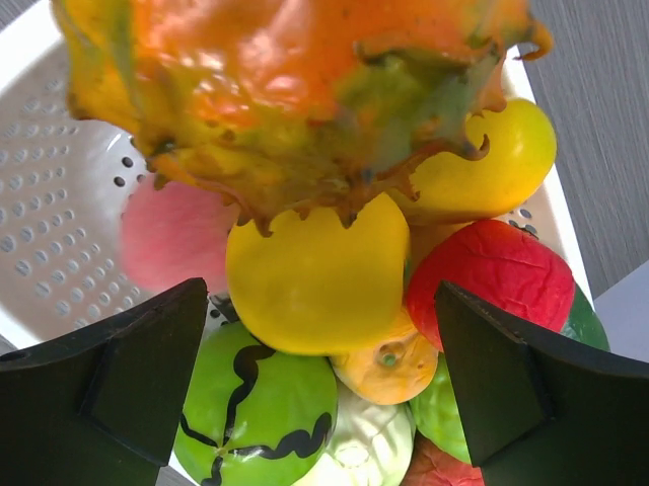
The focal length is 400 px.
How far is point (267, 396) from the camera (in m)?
0.165
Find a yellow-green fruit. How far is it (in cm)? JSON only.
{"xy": [460, 191], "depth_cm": 16.3}
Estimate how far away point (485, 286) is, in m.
0.152
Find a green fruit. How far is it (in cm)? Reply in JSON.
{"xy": [258, 419], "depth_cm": 16.1}
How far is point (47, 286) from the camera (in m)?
0.174
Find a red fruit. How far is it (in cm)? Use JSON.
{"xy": [492, 258], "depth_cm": 15.6}
